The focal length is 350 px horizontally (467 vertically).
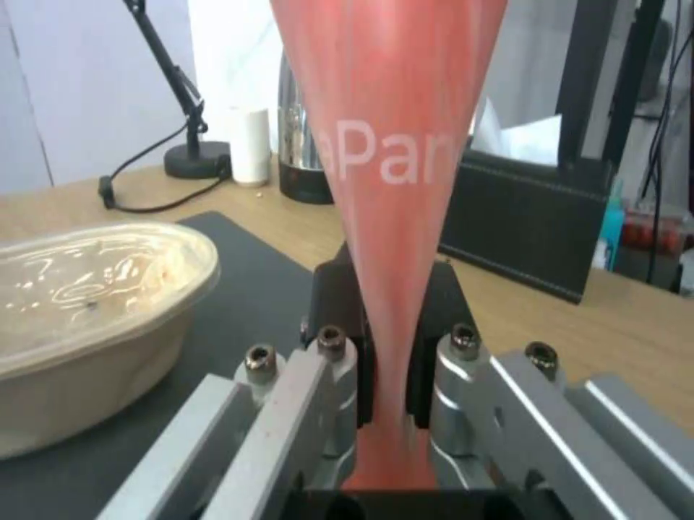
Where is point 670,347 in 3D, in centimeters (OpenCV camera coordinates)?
(24.8, 4.9, 26.8)

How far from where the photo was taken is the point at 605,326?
28.6 centimetres

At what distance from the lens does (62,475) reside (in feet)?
0.569

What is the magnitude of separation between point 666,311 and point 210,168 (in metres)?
0.614

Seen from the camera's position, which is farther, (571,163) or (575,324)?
(571,163)

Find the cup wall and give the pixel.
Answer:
(390, 145)

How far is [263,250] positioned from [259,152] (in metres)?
0.217

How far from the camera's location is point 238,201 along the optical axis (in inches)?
19.47

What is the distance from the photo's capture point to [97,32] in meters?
0.857

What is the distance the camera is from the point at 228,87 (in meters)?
0.850

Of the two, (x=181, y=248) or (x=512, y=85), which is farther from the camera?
(x=512, y=85)

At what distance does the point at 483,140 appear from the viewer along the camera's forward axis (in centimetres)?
38.8

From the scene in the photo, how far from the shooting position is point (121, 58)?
35.49 inches

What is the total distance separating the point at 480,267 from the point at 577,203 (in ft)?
0.324

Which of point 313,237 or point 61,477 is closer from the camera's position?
point 61,477

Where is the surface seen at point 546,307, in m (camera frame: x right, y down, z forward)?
(0.170, 0.030, 0.306)

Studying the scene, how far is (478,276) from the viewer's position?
13.81 inches

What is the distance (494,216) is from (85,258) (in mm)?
371
